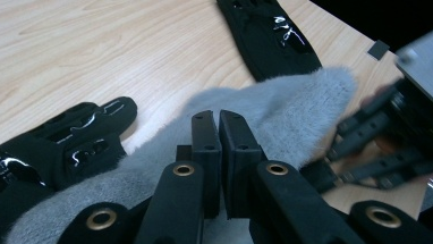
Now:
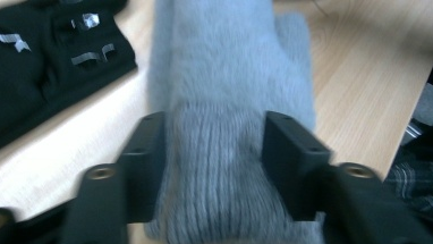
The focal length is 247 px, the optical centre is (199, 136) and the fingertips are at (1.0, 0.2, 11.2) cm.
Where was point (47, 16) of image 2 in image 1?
[59, 147]
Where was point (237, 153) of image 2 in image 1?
out of view
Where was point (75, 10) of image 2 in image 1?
[86, 138]
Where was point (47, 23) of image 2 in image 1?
[59, 153]
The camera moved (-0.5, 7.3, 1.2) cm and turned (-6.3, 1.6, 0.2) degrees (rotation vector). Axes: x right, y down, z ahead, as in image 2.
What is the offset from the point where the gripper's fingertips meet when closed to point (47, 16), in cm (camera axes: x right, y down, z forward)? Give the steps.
Same point in image 1: (59, 147)
Lens distortion: small
With the camera's turn undone = (59, 147) rotated by (6.3, -1.6, -0.2) degrees = (50, 120)
Shift in y = 120 - 16 = 104 px
Pixels from centre = 120 - 136 = -16 px
Depth = (focal length * move down - pixels from centre * move ahead) / shift = (247 * 7.3 - (-16) * 1.2) / 104 = (1803.1 - (-19.2)) / 104 = 1822.3 / 104 = 17.5 cm
Right of the camera ≈ -10.9 cm
Down from the camera ≈ -8.6 cm
From the fingertips = (right, down, depth) - fingertips = (-10.9, -8.6, 17.5) - (1.0, 0.2, 11.2) = (-11.9, -8.8, 6.3) cm
If I closed now, would that point be between the fingertips? no
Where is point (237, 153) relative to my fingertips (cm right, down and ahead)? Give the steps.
Same point in image 1: out of view, so can't triangulate
Depth ≈ 12.4 cm
Right of the camera = (x - centre x) * depth / focal length = (237 - 199) * 12.4 / 247 = 1.9 cm
Down from the camera = (y - centre y) * depth / focal length = (153 - 136) * 12.4 / 247 = 0.9 cm
From the fingertips = (right, down, depth) - fingertips = (1.9, 0.9, 12.4) - (1.0, 0.2, 11.2) = (0.9, 0.7, 1.2) cm
If I closed now, would that point be between the fingertips? maybe
